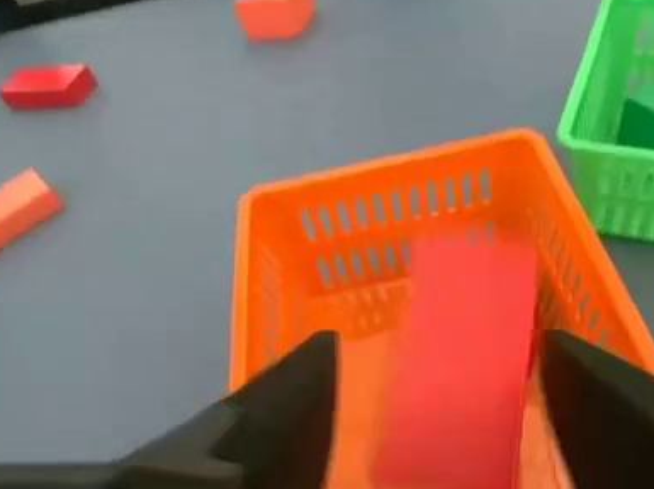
What's the left-right and up-down distance between where the gripper is pointing and the red block at (41, 87)?
A. right by 26 cm / down by 3 cm B. left by 26 cm / up by 3 cm C. left by 26 cm / down by 3 cm D. right by 26 cm / up by 3 cm
B
Tell me whether the jaws would still fall short of the red block at (41, 87) once pushed 70 cm along their axis.
A. No B. Yes
A
